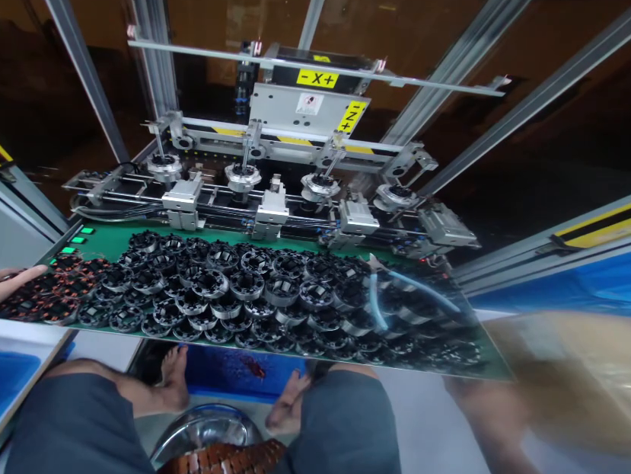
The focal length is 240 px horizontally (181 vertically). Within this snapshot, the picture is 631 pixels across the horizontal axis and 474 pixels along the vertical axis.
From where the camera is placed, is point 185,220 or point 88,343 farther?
point 88,343

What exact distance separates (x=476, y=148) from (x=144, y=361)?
4.943 ft

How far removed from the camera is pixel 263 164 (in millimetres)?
690

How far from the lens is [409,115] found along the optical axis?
1.083 m

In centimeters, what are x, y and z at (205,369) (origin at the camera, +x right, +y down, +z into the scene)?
(-49.1, 77.9, 100.6)

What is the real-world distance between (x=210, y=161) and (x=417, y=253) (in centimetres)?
97.7

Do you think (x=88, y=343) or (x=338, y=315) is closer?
(x=338, y=315)

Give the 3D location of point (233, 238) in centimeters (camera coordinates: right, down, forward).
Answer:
(-20.0, 0.3, 54.6)

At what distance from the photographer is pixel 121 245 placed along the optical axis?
411mm

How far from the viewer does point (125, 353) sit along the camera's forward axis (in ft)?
2.534

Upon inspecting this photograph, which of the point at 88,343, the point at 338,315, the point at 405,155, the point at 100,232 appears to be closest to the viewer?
the point at 338,315

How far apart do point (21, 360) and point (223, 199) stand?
59.1 centimetres

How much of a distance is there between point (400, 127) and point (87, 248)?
50.32 inches

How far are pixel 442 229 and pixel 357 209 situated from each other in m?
0.166

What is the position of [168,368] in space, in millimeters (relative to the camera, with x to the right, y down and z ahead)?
(-508, 607, 749)

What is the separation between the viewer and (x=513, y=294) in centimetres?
83.4

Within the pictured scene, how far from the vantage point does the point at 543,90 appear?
67.9cm

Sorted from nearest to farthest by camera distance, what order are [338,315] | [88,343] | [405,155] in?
[338,315] < [405,155] < [88,343]

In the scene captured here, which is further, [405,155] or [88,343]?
[88,343]

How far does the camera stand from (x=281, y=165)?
2.358 feet

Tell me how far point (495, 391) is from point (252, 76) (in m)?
0.944

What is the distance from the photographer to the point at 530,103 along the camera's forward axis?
694mm

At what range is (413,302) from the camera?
1.353 ft
